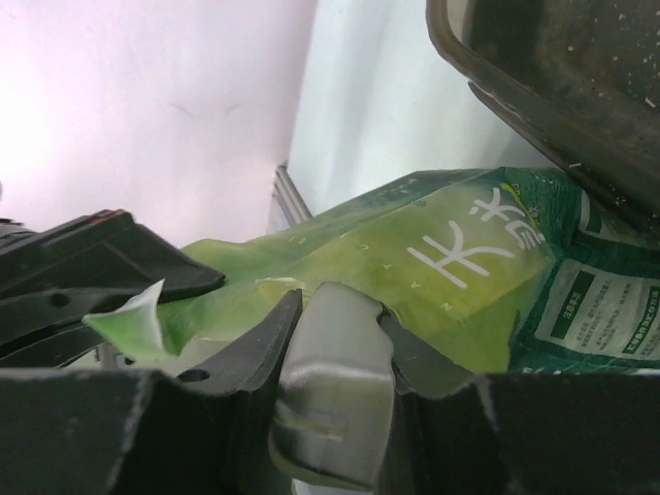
depth of pixel (26, 265) ... 20.9 cm
depth of pixel (258, 223) ... 99.1 cm
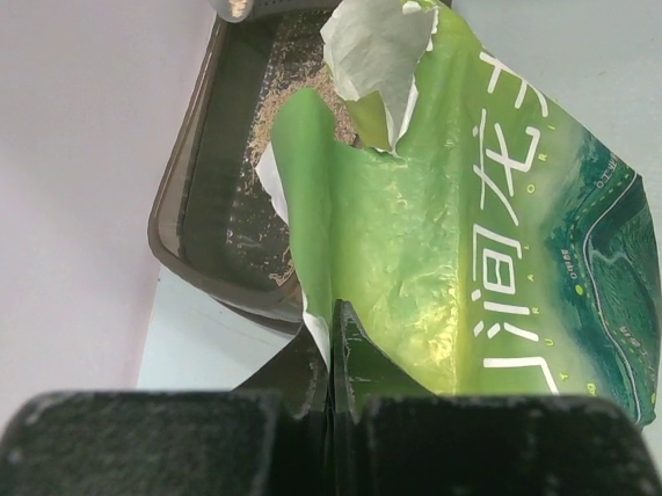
depth of pixel (375, 34) ... 17.8 cm
depth of pixel (237, 55) ... 47.9 cm
